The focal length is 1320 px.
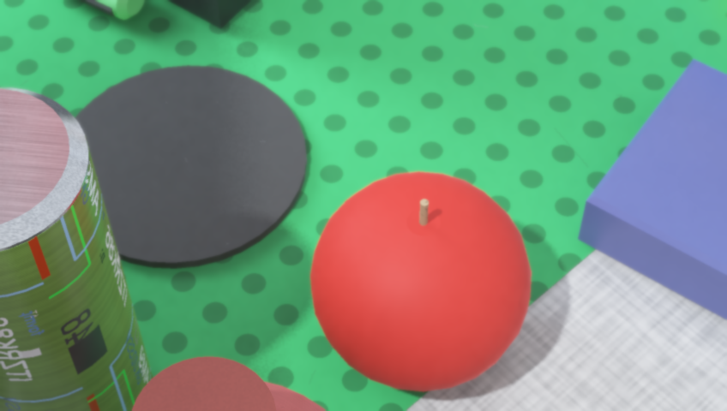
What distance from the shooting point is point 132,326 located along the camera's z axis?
0.39 meters

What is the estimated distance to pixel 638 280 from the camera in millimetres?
464

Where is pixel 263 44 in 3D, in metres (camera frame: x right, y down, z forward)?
(-0.040, -0.065, 0.531)

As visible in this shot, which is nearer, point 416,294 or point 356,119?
point 416,294

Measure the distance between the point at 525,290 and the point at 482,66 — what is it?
0.14 m

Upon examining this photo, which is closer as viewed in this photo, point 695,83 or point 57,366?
point 57,366

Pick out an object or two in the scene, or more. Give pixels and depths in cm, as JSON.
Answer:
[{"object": "coaster", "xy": [193, 163], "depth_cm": 49.0}]

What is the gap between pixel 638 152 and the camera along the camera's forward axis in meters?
0.46

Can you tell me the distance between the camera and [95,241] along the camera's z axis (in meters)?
0.34

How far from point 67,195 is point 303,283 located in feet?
0.50

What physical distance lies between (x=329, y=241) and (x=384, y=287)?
2.7cm

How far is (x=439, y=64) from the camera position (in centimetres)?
52.4

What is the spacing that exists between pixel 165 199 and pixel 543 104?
150mm

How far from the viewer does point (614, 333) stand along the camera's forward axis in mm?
451

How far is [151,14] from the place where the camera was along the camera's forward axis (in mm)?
542

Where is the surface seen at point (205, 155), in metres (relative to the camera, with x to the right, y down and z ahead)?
(-0.059, -0.019, 0.493)

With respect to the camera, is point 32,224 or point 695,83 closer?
point 32,224

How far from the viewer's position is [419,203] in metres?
0.40
